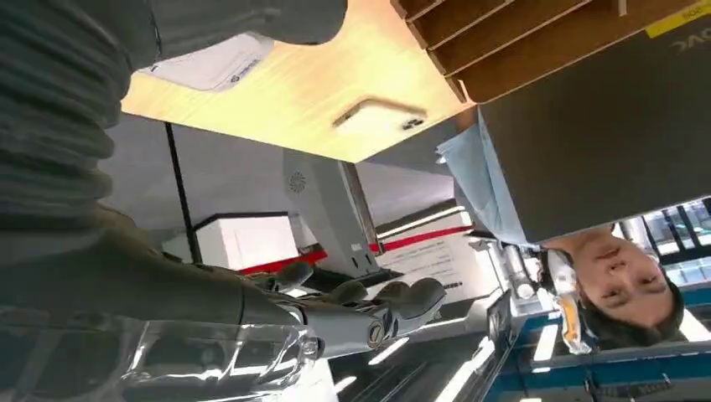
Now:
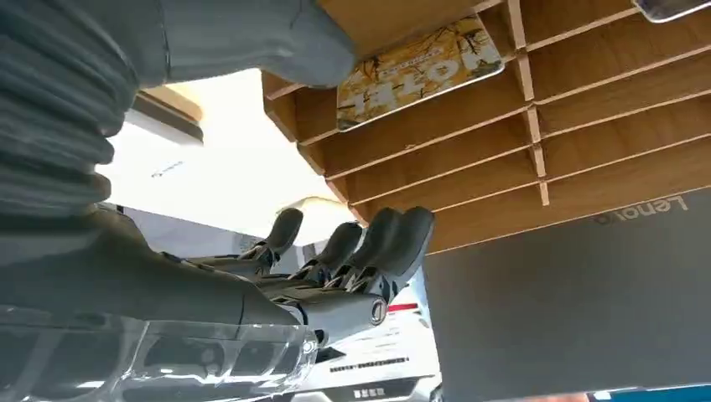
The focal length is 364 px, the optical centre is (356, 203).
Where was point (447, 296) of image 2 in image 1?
[518, 151]
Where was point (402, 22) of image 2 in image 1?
out of view
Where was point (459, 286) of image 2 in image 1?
[530, 140]
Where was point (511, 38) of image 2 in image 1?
out of view
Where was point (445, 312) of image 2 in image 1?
[518, 166]
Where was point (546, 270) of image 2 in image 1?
[618, 108]
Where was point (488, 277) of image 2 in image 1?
[558, 126]
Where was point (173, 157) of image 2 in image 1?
[249, 56]
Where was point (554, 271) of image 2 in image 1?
[627, 107]
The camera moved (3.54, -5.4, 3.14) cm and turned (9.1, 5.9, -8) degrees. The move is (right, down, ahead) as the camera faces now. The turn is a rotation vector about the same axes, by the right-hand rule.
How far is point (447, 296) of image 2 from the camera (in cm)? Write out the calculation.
Same point in image 1: (518, 151)
Lens distortion: small
Without the rotation = (518, 151) rotated by (-9.1, -5.9, 8) degrees = (476, 229)
Disparity in y = 229 - 296 = -67 px
Pixels from centre = 229 - 203 = 26 px
Depth = (focal length * move down - pixels from centre * move ahead) / disparity = (364 * (-5.4) - 26 * 3.14) / (-67) = (-1965.6 - 81.64) / (-67) = -2047.24 / (-67) = 30.6 cm
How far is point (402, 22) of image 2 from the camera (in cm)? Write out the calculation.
Same point in image 1: out of view, so can't triangulate
Estimated depth: about 13.4 cm
